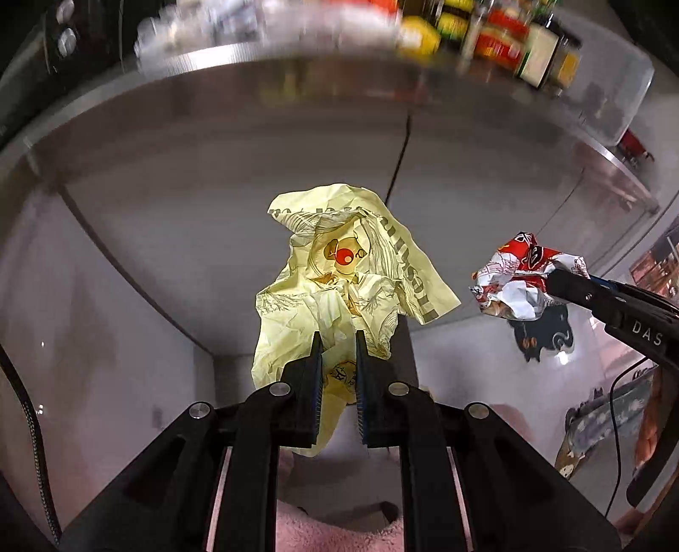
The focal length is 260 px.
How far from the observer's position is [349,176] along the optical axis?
25.2 cm

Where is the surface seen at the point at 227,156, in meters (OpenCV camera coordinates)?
(-0.100, -0.103, 0.201)

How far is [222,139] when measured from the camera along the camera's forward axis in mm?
184

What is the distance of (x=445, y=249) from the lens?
1.350ft

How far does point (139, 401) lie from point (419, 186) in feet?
1.609

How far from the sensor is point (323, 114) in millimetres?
186

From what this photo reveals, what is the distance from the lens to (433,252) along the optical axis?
1.353 ft

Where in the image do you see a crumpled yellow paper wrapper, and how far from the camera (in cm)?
[343, 271], 14.0 cm

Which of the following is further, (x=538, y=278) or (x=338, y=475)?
(x=338, y=475)

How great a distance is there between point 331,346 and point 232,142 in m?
0.187

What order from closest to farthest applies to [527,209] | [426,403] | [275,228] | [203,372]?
[426,403] → [275,228] → [527,209] → [203,372]

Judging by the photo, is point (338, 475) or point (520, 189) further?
point (338, 475)

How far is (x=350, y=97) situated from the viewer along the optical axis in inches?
6.05

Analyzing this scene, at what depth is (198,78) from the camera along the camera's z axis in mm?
111

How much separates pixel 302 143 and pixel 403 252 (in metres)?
0.146

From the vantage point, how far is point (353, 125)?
0.659 ft

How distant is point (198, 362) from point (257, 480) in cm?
64.5

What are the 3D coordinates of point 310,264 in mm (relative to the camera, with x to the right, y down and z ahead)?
(-17, -5, 145)
